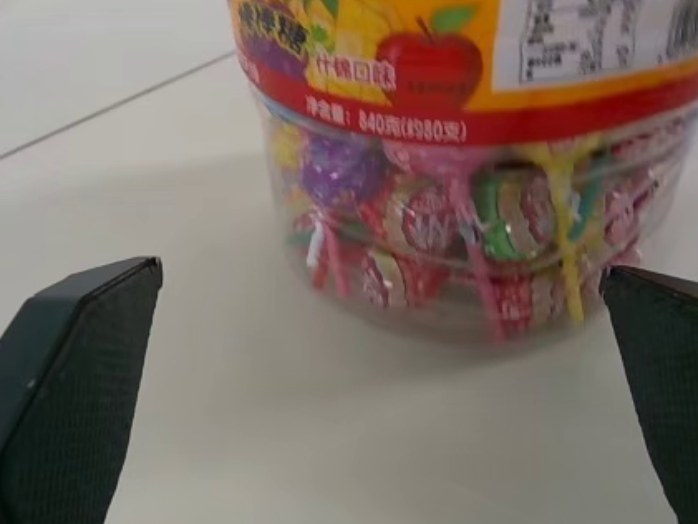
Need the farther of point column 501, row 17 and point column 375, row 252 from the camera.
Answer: point column 375, row 252
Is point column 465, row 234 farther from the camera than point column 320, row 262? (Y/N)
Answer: N
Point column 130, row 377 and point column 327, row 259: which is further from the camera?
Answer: point column 327, row 259
